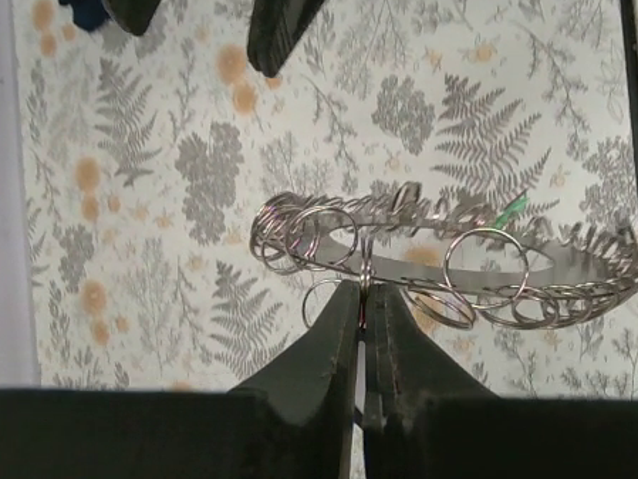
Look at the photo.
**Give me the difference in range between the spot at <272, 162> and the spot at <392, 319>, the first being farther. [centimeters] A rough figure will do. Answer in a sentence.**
I'd say 45 cm.

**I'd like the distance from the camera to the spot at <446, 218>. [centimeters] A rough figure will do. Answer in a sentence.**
That's 47 cm.

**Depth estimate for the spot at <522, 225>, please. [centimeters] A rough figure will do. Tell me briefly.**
Around 44 cm.

